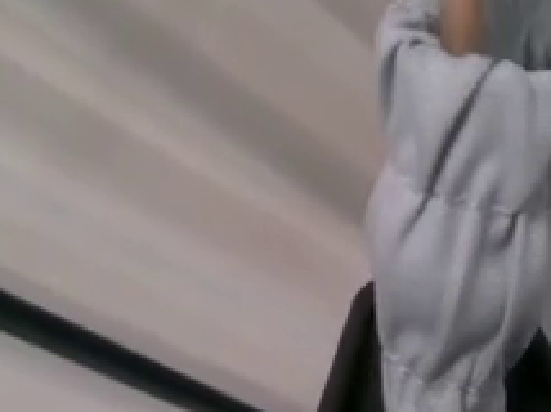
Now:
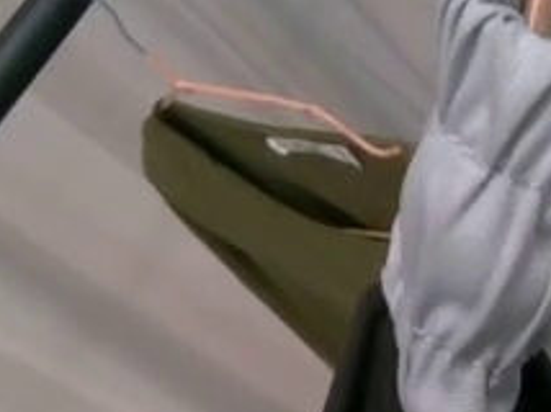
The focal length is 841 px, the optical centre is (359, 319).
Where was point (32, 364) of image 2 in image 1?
[68, 86]
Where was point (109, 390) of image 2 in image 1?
[148, 118]
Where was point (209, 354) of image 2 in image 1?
[250, 84]
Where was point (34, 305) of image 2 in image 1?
[67, 22]
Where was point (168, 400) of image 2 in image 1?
[209, 132]
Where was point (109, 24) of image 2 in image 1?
out of view
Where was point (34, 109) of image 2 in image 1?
out of view
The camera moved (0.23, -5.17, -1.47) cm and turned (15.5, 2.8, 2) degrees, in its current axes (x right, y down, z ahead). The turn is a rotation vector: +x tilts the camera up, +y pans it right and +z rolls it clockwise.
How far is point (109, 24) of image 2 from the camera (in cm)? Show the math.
In image 1: out of view, so can't triangulate
Depth ≈ 106.9 cm
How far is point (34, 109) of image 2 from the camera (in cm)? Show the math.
In image 1: out of view, so can't triangulate
Depth ≈ 104.8 cm
